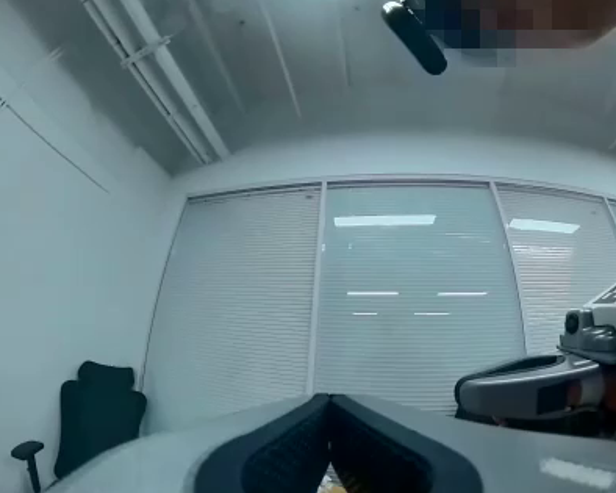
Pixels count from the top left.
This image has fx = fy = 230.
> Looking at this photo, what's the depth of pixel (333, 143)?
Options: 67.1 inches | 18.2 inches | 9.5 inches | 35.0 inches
67.1 inches
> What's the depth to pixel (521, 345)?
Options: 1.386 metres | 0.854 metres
0.854 metres
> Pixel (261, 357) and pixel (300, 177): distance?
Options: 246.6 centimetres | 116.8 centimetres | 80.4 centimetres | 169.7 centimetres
116.8 centimetres
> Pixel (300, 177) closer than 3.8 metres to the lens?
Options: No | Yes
Yes
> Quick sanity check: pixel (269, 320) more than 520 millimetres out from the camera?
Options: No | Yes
Yes
